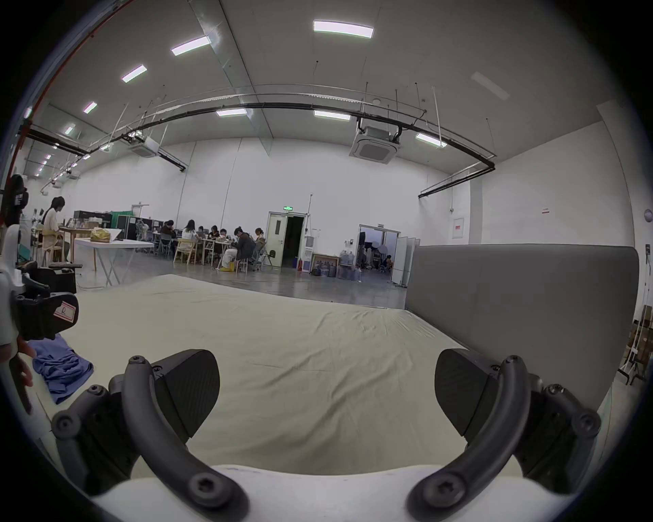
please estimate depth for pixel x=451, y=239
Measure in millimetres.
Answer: It's 7473 mm away.
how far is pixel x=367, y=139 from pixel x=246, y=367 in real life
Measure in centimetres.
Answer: ~431.0 cm
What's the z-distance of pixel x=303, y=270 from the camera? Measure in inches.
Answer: I'd say 281.8 in.
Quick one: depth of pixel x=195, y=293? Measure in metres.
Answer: 0.992 m.
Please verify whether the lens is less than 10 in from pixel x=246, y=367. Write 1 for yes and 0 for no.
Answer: 0
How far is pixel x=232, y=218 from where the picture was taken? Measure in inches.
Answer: I'd say 276.4 in.
